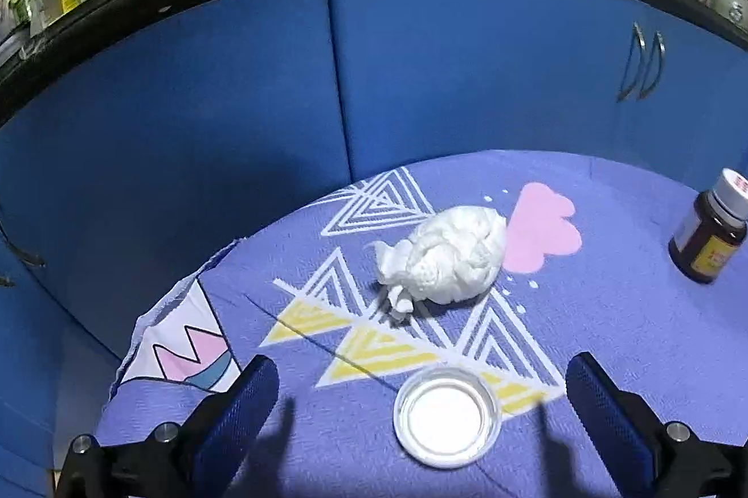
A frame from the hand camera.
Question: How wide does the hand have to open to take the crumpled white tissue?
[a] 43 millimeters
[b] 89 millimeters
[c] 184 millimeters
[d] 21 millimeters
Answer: a

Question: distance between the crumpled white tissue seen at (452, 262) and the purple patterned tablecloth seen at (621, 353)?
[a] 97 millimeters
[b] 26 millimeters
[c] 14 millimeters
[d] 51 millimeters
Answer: a

